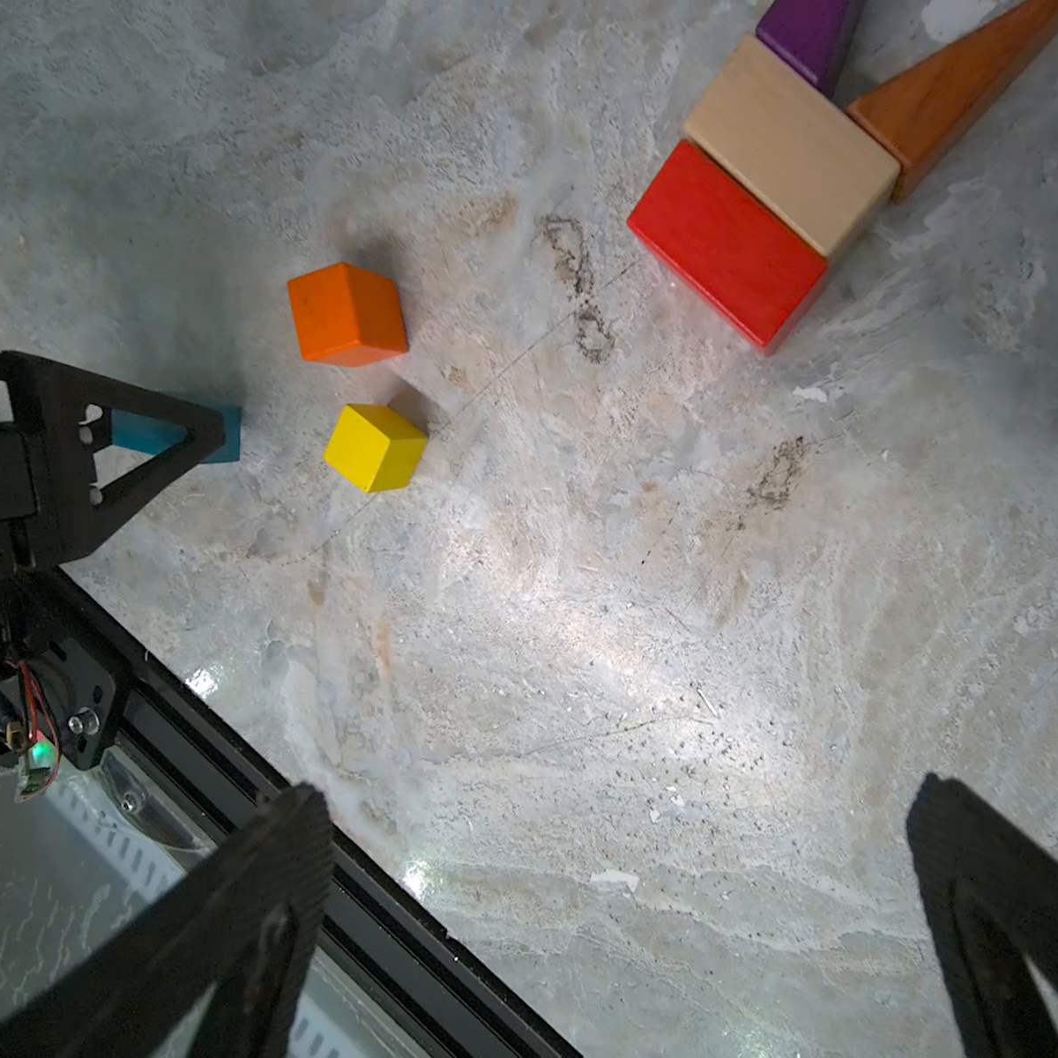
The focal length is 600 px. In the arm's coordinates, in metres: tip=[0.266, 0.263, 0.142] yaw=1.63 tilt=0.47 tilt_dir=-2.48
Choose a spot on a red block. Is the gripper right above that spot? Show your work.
Red block: pixel (704, 226)
Where the gripper would land: (713, 639)
Error right in the picture: about -0.001 m
Error up in the picture: about 0.129 m
Picture right, in the arm's axes = (cos(yaw), sin(yaw)) = (cos(1.63), sin(1.63)) = (-0.059, 0.998)
Picture up, in the arm's axes = (-sin(yaw), cos(yaw)) = (-0.998, -0.059)
Move = error right * picture right + error up * picture up = -0.001 * (-0.059, 0.998) + 0.129 * (-0.998, -0.059) = (-0.129, -0.009) m
Target = tip + move = (0.266, 0.263) + (-0.129, -0.009) = (0.137, 0.254) m
Length of the move = sqrt((-0.129)^2 + (-0.009)^2) = 0.129 m
Lined up (within 0.02 m)? 0.129 >= 0.02, so no
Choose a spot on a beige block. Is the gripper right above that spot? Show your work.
Beige block: pixel (793, 148)
Where the gripper would land: (713, 639)
Error right in the picture: about 0.025 m
Error up in the picture: about 0.148 m
Picture right, in the arm's axes = (cos(yaw), sin(yaw)) = (cos(1.63), sin(1.63)) = (-0.059, 0.998)
Picture up, in the arm's axes = (-sin(yaw), cos(yaw)) = (-0.998, -0.059)
Move = error right * picture right + error up * picture up = 0.025 * (-0.059, 0.998) + 0.148 * (-0.998, -0.059) = (-0.149, 0.016) m
Target = tip + move = (0.266, 0.263) + (-0.149, 0.016) = (0.117, 0.279) m
Length of the move = sqrt((-0.149)^2 + 0.016^2) = 0.150 m
Lined up (within 0.02 m)? 0.150 >= 0.02, so no
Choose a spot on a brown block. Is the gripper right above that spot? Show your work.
Brown block: pixel (927, 104)
Where the gripper would land: (713, 639)
Error right in the picture: about 0.060 m
Error up in the picture: about 0.156 m
Picture right, in the arm's axes = (cos(yaw), sin(yaw)) = (cos(1.63), sin(1.63)) = (-0.059, 0.998)
Picture up, in the arm's axes = (-sin(yaw), cos(yaw)) = (-0.998, -0.059)
Move = error right * picture right + error up * picture up = 0.060 * (-0.059, 0.998) + 0.156 * (-0.998, -0.059) = (-0.159, 0.051) m
Target = tip + move = (0.266, 0.263) + (-0.159, 0.051) = (0.107, 0.314) m
Length of the move = sqrt((-0.159)^2 + 0.051^2) = 0.167 m
Lined up (within 0.02 m)? 0.167 >= 0.02, so no
